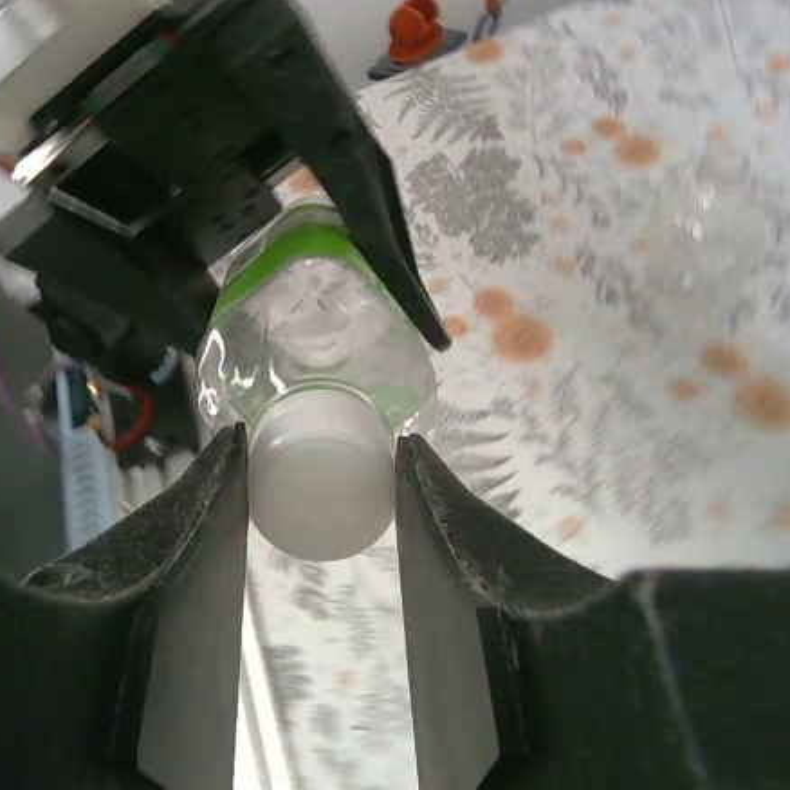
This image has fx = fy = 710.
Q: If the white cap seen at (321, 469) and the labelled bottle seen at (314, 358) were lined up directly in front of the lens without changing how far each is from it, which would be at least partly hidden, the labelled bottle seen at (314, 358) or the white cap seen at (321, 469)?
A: the labelled bottle
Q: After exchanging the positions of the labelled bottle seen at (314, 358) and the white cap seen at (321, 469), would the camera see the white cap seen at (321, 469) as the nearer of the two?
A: no
